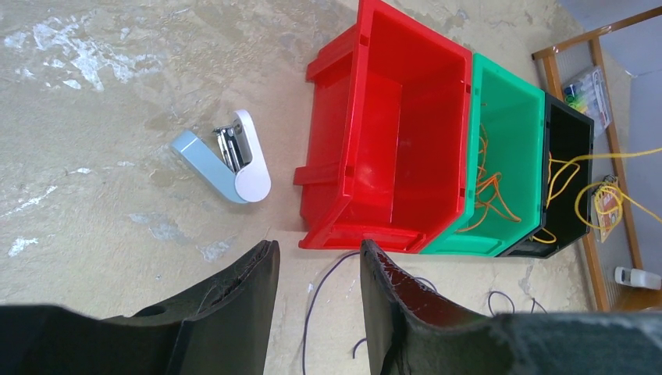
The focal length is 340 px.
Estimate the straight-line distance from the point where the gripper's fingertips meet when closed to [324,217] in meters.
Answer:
0.081

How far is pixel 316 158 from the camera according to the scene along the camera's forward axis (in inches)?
10.74

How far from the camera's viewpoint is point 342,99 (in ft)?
0.817

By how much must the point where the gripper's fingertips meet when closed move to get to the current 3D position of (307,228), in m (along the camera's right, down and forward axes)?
(-0.016, 0.007, 0.138)

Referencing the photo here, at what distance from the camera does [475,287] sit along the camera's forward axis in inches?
16.08

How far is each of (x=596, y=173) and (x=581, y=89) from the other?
16.1 cm

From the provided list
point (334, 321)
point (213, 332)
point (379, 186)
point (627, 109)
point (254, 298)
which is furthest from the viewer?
point (627, 109)

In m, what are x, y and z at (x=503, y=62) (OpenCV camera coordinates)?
(0.227, -0.173, 0.451)

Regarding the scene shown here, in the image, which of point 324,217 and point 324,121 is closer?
point 324,217

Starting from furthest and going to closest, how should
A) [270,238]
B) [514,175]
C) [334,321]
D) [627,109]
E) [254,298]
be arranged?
[627,109], [514,175], [334,321], [270,238], [254,298]

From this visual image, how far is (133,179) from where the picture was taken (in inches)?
8.61

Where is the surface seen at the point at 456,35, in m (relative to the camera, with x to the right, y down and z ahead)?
(0.144, -0.186, 0.399)

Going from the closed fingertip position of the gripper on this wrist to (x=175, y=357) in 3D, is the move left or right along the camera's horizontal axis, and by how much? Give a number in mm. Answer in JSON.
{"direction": "left", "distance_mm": 17}

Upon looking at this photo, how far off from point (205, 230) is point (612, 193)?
65.3 cm

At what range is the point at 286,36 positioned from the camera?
279mm

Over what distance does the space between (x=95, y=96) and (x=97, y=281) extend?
0.116m

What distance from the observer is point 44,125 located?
0.195 meters

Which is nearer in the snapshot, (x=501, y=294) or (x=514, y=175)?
(x=514, y=175)

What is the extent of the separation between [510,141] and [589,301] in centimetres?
37.8

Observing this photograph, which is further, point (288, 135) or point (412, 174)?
point (412, 174)

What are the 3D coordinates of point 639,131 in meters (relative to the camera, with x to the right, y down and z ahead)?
(0.625, -0.121, 0.683)

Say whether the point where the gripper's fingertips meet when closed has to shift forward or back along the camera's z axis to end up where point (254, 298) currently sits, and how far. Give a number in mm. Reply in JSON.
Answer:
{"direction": "back", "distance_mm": 48}

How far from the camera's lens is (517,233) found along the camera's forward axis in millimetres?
347

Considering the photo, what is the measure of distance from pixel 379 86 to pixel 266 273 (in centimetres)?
25.8

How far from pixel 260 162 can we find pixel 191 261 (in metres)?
0.085

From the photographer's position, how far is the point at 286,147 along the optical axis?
27.8 cm

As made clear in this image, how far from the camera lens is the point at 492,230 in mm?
367
